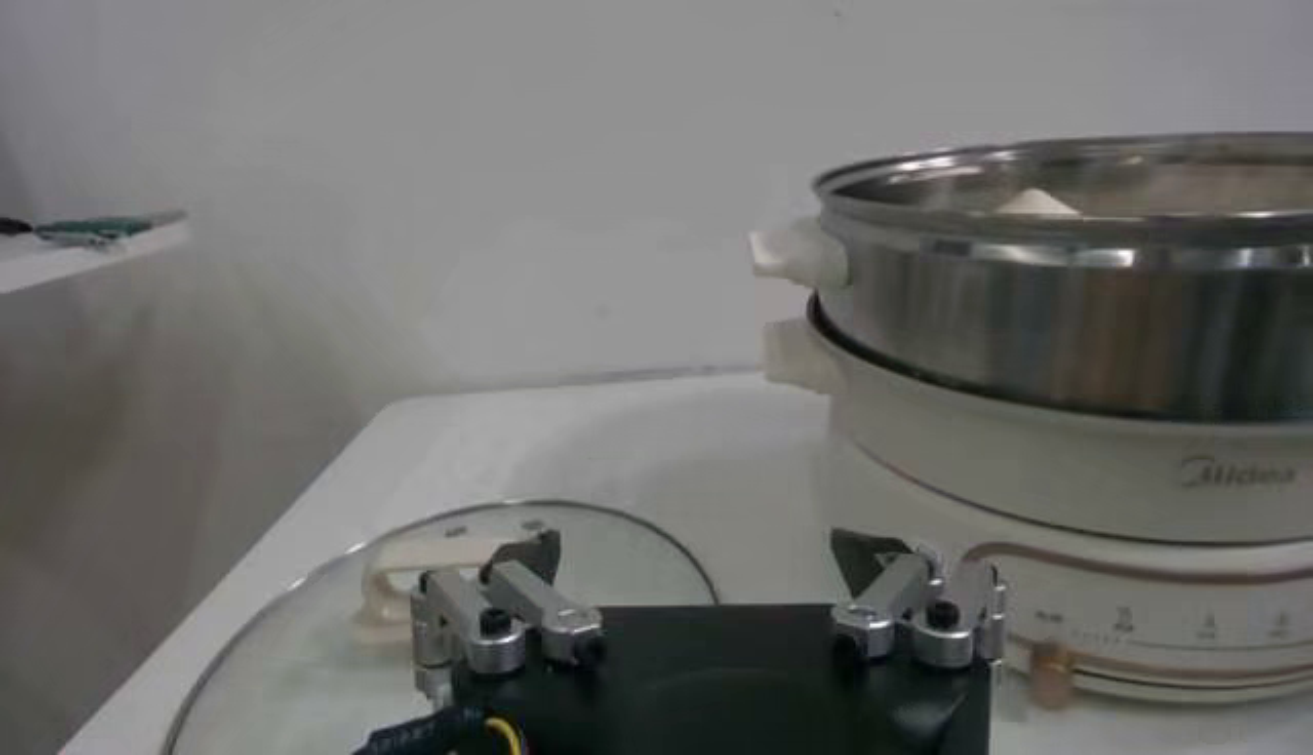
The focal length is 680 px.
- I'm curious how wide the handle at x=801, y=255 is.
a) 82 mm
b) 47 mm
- b
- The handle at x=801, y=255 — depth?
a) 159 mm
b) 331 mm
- b
